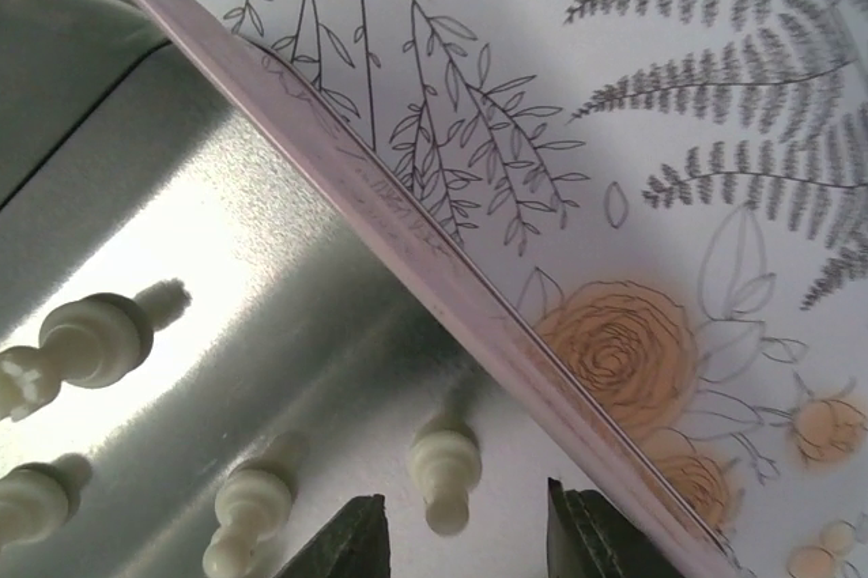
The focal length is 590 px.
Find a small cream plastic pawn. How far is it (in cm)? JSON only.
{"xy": [444, 463], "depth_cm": 12.1}
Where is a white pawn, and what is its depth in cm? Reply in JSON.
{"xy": [23, 498], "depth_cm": 12.0}
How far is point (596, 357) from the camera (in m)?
0.13
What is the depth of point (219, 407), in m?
0.12
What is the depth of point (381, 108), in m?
0.11
